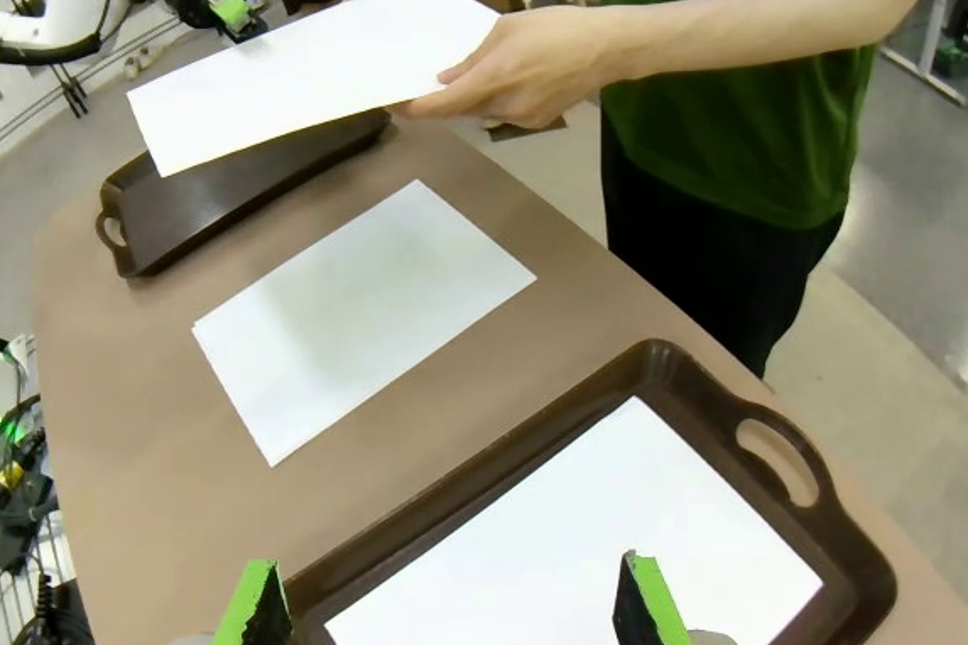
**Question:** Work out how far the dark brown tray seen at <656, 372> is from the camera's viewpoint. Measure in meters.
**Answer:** 0.468 meters.

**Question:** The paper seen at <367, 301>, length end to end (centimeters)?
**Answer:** Somewhere around 29.7 centimeters.

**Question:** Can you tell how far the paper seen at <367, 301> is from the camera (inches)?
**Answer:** Its depth is about 23.0 inches.

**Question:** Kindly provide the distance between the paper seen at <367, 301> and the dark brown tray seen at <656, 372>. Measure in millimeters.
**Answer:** Estimated: 280 millimeters.

